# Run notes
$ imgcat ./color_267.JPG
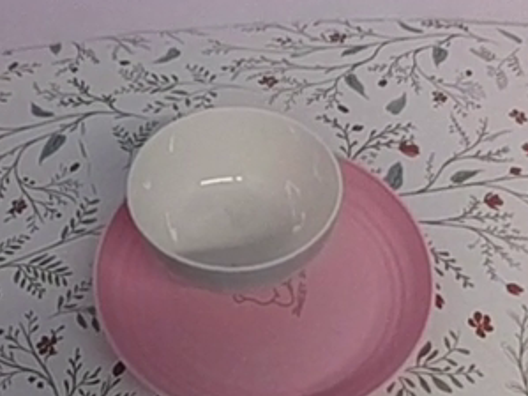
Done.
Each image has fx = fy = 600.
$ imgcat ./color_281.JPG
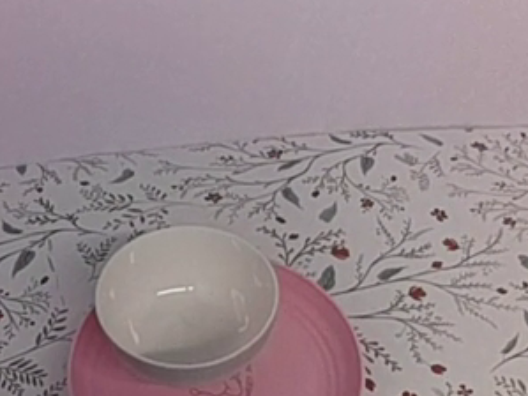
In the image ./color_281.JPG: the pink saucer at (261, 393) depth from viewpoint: 40.5 centimetres
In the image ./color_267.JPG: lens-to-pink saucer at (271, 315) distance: 35.0 centimetres
